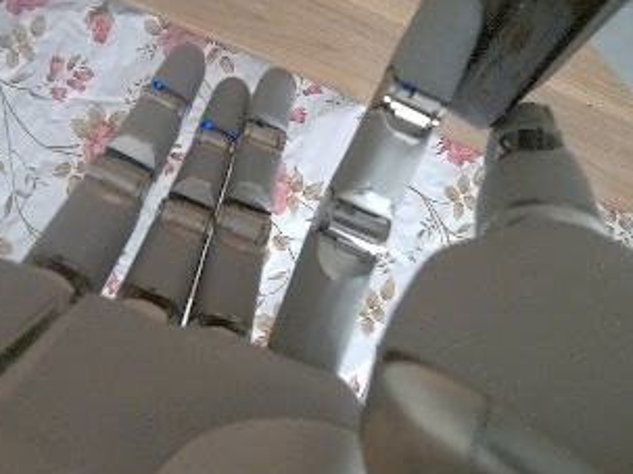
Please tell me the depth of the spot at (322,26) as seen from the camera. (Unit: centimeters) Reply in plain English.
The depth of the spot at (322,26) is 46.2 centimeters.
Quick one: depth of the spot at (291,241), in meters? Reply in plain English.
The spot at (291,241) sits 0.573 meters from the camera.
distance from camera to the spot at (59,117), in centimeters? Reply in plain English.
The spot at (59,117) appears at a camera distance of 53.0 centimeters.
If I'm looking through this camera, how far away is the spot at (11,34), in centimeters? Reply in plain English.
The z-distance from the camera to the spot at (11,34) is 52.2 centimeters.
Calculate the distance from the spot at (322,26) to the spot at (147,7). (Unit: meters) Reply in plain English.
Straight-line distance, the spot at (322,26) to the spot at (147,7): 0.229 meters.
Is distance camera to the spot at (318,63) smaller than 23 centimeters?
no
